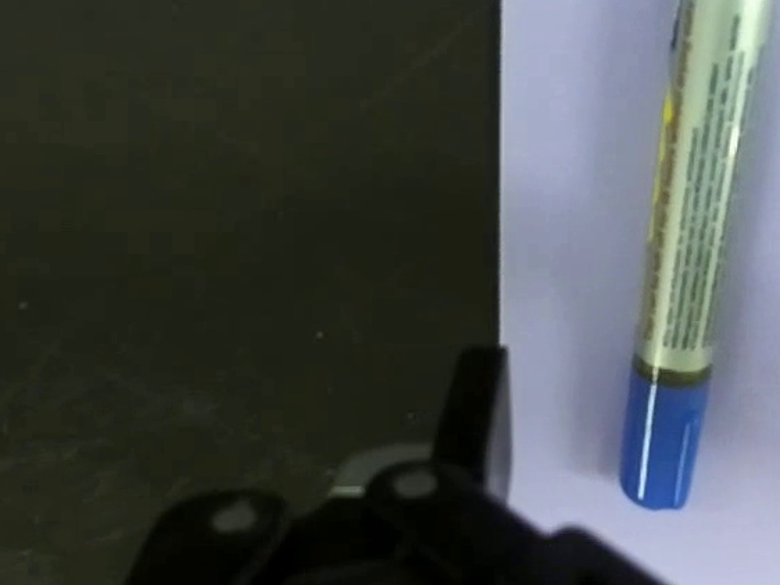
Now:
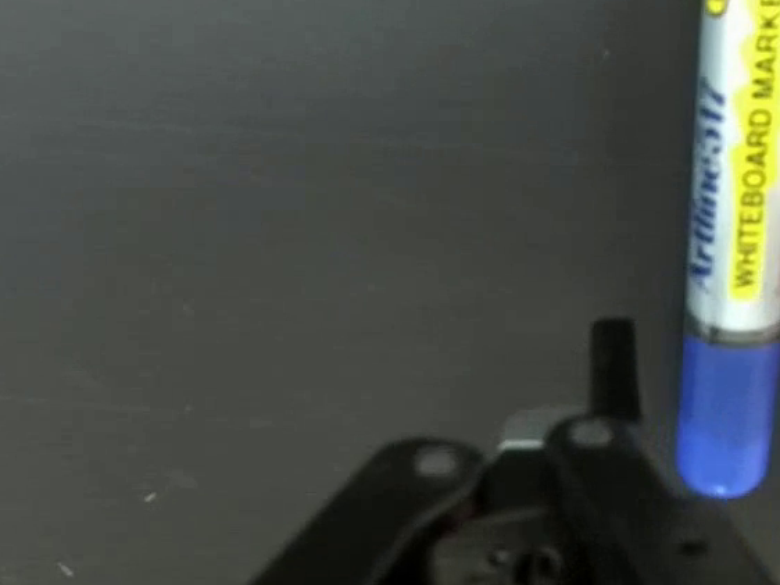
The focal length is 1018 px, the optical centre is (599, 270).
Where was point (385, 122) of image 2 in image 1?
out of view
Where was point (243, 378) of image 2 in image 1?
out of view
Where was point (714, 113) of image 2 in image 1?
moved
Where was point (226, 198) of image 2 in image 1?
out of view
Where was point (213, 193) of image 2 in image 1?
out of view
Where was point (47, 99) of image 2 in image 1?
out of view
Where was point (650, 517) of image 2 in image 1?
on the gripper
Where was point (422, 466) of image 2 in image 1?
on the gripper
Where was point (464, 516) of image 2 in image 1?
on the gripper
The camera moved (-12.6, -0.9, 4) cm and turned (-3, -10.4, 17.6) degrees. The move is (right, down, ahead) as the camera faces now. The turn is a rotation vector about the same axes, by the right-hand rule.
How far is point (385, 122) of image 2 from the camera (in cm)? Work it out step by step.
Same point in image 1: out of view, so can't triangulate
Depth ~ 17.3 cm
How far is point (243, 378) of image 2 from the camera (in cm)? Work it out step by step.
Same point in image 1: out of view, so can't triangulate
Depth ~ 19.8 cm
